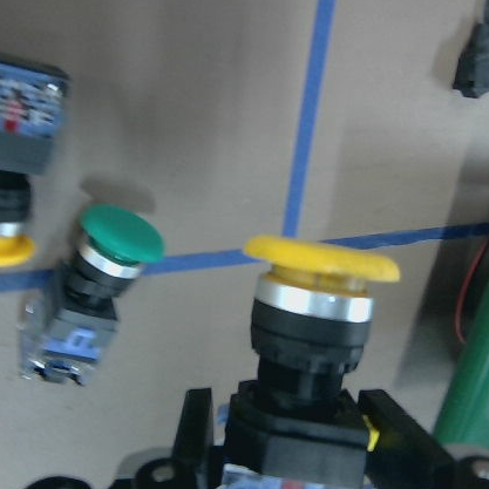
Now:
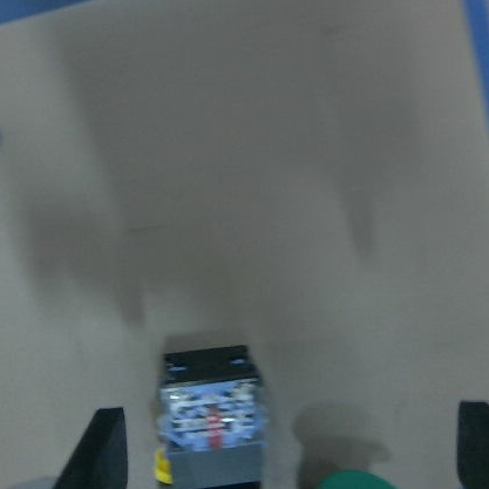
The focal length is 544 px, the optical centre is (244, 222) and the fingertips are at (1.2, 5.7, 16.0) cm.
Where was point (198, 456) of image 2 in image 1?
out of view
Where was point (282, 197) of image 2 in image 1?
out of view
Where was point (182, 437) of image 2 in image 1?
out of view
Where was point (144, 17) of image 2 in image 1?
out of view
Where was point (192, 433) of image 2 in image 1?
out of view
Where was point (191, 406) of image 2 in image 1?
out of view
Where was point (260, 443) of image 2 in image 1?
[52, 143]
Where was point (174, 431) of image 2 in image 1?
out of view
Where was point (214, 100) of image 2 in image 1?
out of view
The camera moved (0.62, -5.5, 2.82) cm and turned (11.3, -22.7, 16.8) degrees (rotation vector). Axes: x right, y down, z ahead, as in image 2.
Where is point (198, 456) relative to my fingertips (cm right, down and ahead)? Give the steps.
Match in image 1: out of view, so can't triangulate
Depth by eye ≈ 18.7 cm
Right of the camera = (x - centre x) * depth / focal length = (198 - 244) * 18.7 / 544 = -1.6 cm
Down from the camera = (y - centre y) * depth / focal length = (456 - 222) * 18.7 / 544 = 8.0 cm
From the fingertips = (right, down, depth) - fingertips = (-1.6, 8.0, 18.7) - (1.2, 5.7, 16.0) = (-2.8, 2.3, 2.7) cm
If I closed now, would that point be between the fingertips? no
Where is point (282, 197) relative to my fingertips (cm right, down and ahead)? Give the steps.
Match in image 1: out of view, so can't triangulate
Depth by eye ≈ 20.4 cm
Right of the camera = (x - centre x) * depth / focal length = (282 - 244) * 20.4 / 544 = 1.4 cm
Down from the camera = (y - centre y) * depth / focal length = (197 - 222) * 20.4 / 544 = -0.9 cm
From the fingertips = (right, down, depth) - fingertips = (1.4, -0.9, 20.4) - (1.2, 5.7, 16.0) = (0.2, -6.6, 4.4) cm
If I closed now, would that point be between the fingertips? no
